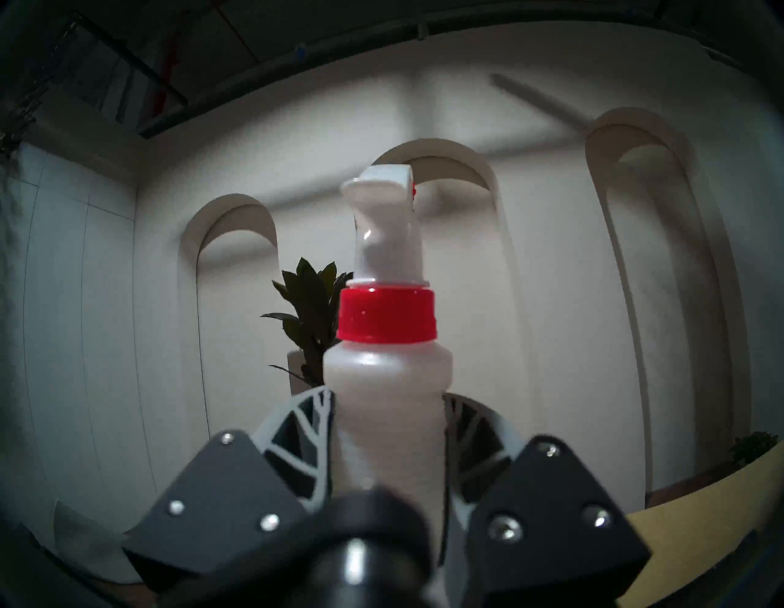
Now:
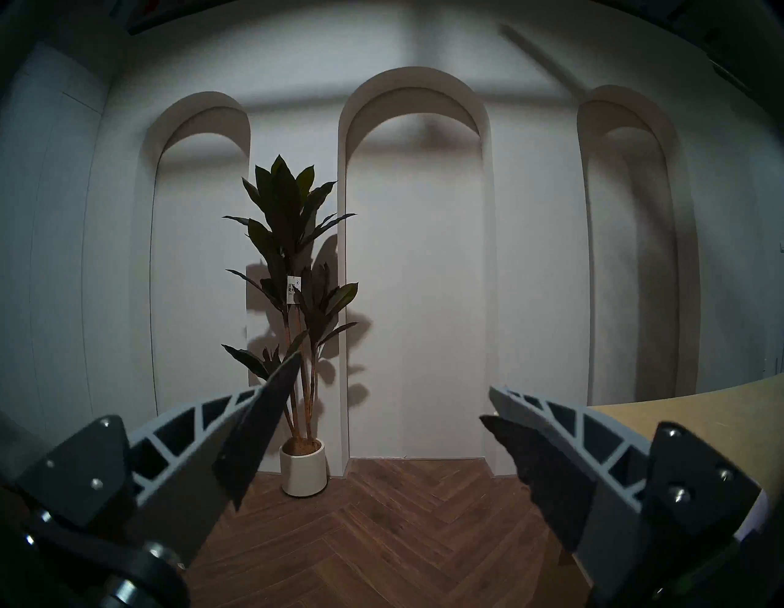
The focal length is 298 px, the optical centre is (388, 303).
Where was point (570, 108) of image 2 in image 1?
[576, 144]
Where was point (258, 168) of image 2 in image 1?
[284, 272]
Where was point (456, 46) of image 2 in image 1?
[452, 111]
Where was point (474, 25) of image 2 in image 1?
[465, 83]
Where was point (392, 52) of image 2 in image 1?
[392, 130]
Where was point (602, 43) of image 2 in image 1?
[596, 66]
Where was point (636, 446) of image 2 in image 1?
on the gripper
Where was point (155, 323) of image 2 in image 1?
[210, 410]
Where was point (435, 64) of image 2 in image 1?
[435, 133]
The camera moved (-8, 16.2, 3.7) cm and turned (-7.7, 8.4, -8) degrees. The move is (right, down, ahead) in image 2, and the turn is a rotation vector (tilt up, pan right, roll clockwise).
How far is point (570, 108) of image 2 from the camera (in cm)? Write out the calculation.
In image 1: (576, 144)
Lens distortion: too large to triangulate
Estimated depth ≈ 144.4 cm
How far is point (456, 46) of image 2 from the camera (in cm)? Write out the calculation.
In image 1: (452, 111)
Lens distortion: too large to triangulate
Estimated depth ≈ 146.9 cm
